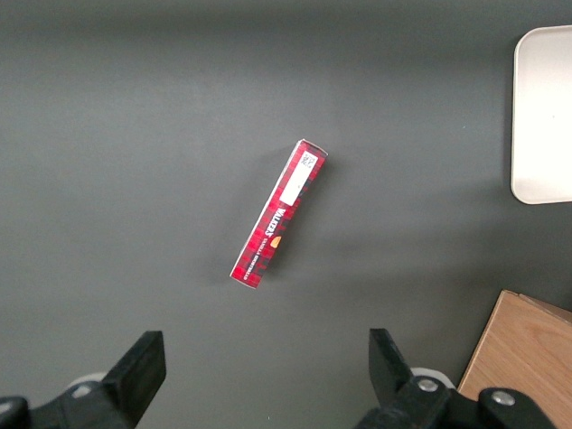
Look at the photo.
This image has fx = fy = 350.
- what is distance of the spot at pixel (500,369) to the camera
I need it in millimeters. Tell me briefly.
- The spot at pixel (500,369) is at a depth of 533 millimeters.
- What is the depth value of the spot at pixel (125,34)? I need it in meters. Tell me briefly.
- In this image, the depth of the spot at pixel (125,34) is roughly 0.514 meters.
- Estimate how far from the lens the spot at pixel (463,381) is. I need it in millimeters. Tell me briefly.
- From where the picture was taken, the spot at pixel (463,381) is about 615 millimeters away.
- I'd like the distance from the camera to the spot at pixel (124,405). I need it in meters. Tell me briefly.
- The distance from the camera to the spot at pixel (124,405) is 0.108 meters.
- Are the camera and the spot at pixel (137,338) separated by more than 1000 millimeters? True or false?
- false
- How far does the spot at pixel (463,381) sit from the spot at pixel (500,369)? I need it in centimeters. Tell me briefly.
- The spot at pixel (500,369) and the spot at pixel (463,381) are 10.2 centimeters apart.
